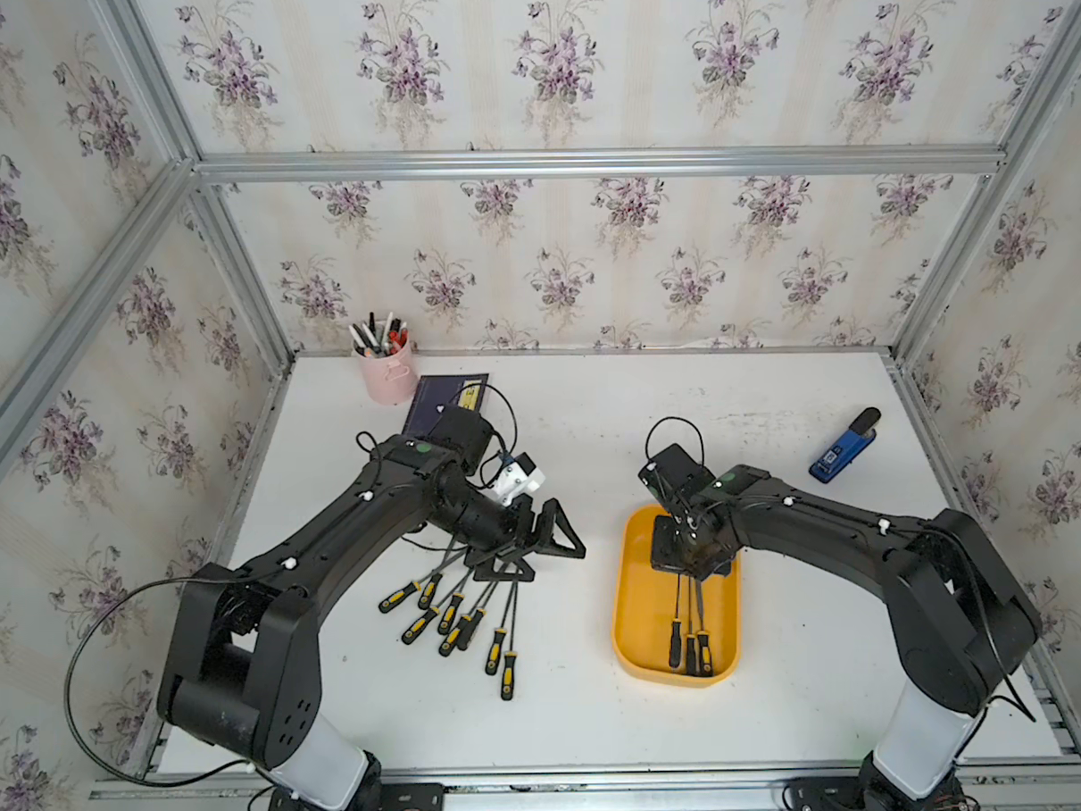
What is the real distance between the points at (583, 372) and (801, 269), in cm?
42.8
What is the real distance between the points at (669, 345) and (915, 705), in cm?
81.0
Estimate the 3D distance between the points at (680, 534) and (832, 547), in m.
0.24
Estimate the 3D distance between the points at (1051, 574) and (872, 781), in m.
0.47
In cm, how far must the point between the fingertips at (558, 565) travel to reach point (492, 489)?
12.5
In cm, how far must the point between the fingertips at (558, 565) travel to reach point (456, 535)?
14.2
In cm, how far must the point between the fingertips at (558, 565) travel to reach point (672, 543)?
14.7
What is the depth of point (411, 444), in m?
0.65
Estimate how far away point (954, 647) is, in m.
0.47
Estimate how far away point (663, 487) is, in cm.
76.0
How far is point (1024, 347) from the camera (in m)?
0.98
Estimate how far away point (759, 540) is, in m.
0.64
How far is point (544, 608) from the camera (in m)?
0.91
